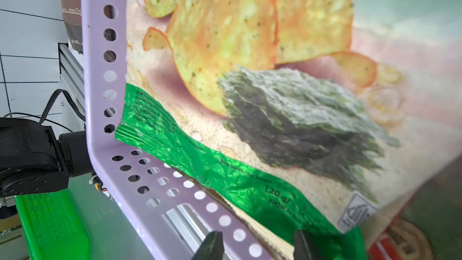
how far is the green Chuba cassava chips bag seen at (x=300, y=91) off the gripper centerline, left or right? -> 1.6 centimeters right
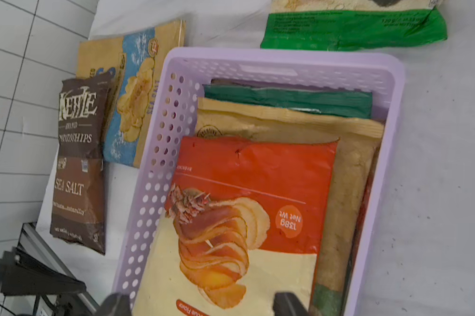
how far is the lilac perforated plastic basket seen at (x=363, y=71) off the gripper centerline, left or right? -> 13.2 centimeters right
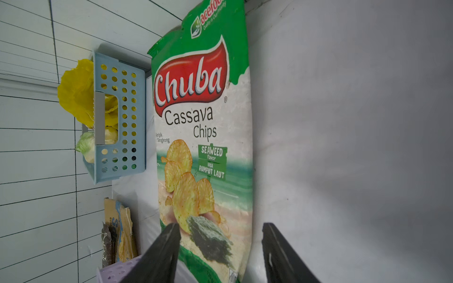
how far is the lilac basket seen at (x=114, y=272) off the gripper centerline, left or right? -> 16.7 centimeters left
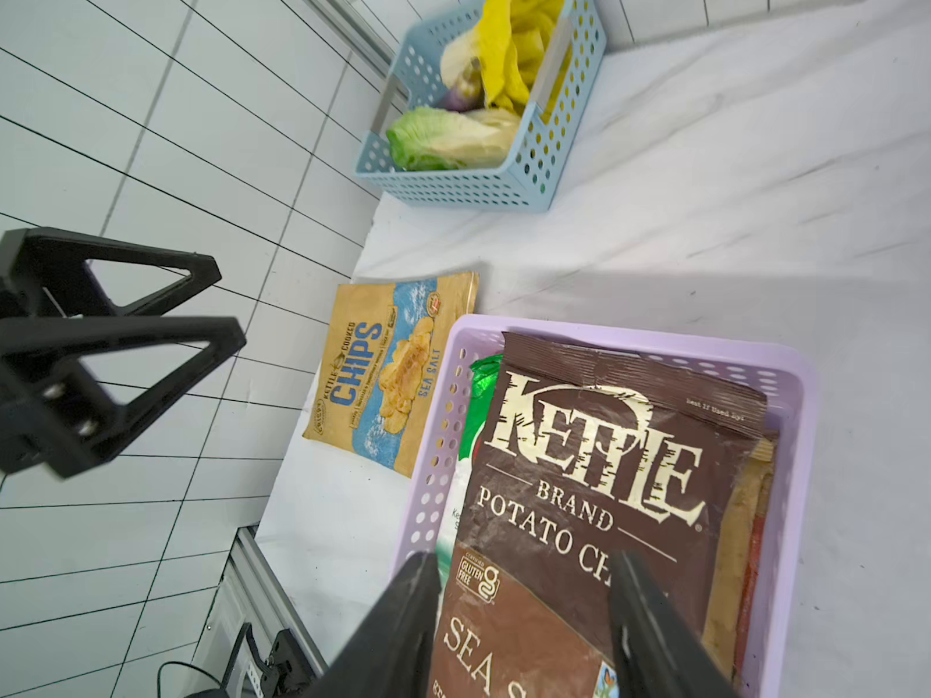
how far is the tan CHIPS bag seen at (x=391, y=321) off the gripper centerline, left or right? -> 17.0 centimeters left
